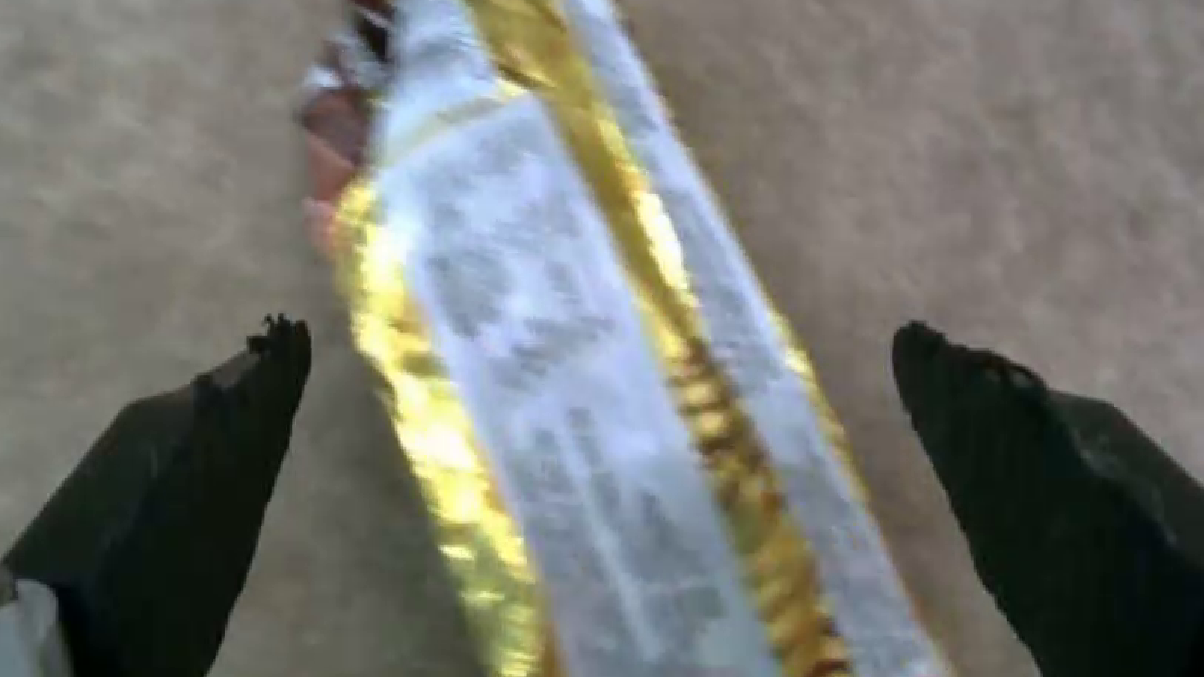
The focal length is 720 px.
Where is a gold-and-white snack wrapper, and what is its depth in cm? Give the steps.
Pixel: (575, 454)
Opposite edges: (411, 464), (766, 298)
Size in pixels = sqrt((766 - 411)^2 + (464 - 298)^2) = 392 px
Physical size: about 6.5 cm
Distance from the camera = focal length * physical size / size in pixels = 720 * 6.5 / 392 = 11.9 cm
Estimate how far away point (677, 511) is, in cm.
11.8
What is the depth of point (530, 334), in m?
0.120
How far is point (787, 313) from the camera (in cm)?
13.9
